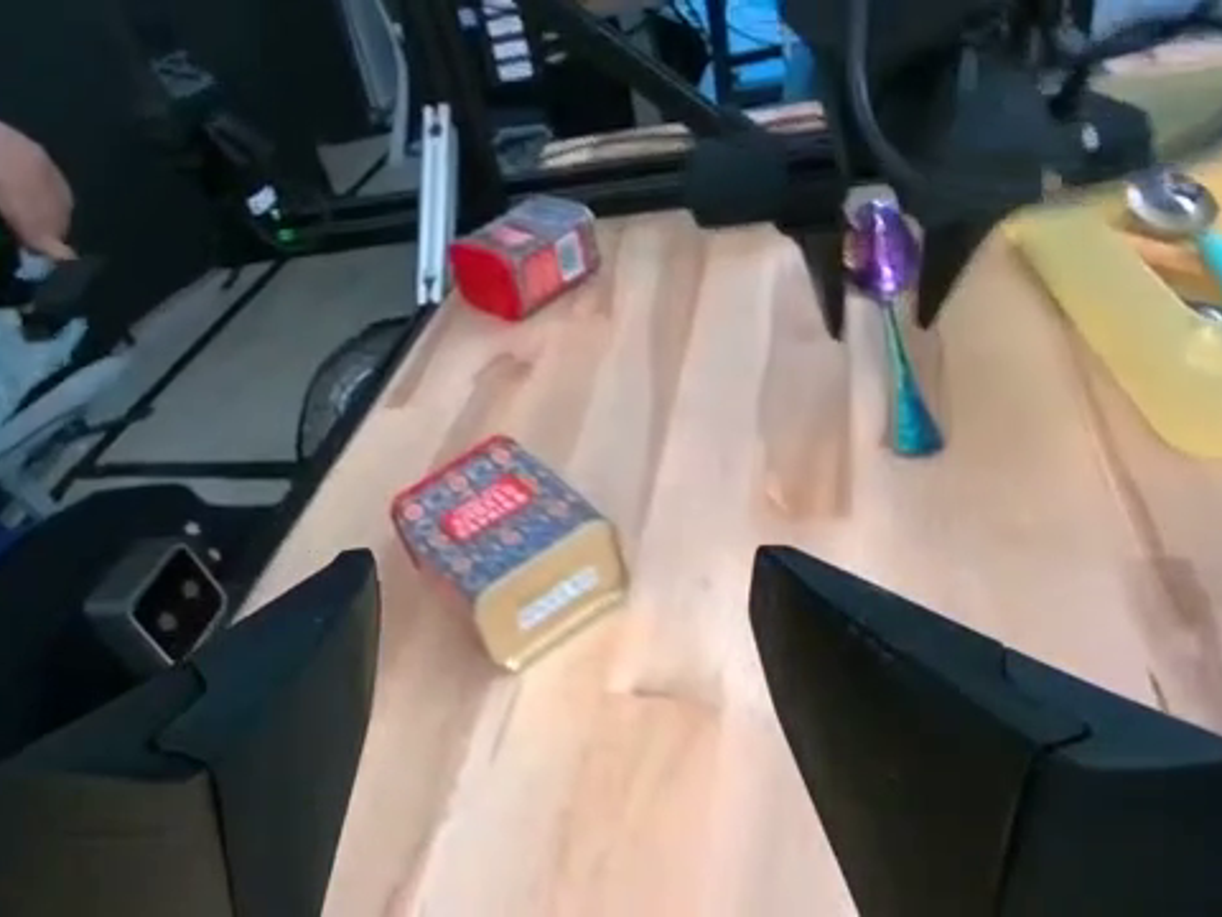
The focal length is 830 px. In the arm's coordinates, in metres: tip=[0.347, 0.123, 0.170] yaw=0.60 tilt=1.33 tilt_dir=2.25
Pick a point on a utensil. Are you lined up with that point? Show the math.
Utensil: pixel (877, 217)
Where the gripper would land if lowered vertically: below the image
Gap right in the image ≈ 0.127 m
Gap up in the image ≈ 0.269 m
Image right, in the arm's axes = (cos(yaw), sin(yaw)) = (cos(0.60), sin(0.60)) = (0.825, 0.565)
Image up, in the arm's axes = (-sin(yaw), cos(yaw)) = (-0.565, 0.825)
Move = gap right · image right + gap up · image up = 0.127 · (0.825, 0.565) + 0.269 · (-0.565, 0.825) = (-0.047, 0.294) m
New position = tip + move = (0.347, 0.123) + (-0.047, 0.294) = (0.300, 0.417) m
Length of the move = √((-0.047)² + 0.294²) = 0.298 m
Lined up (within 0.02 m)? 0.298 ≥ 0.02, so no
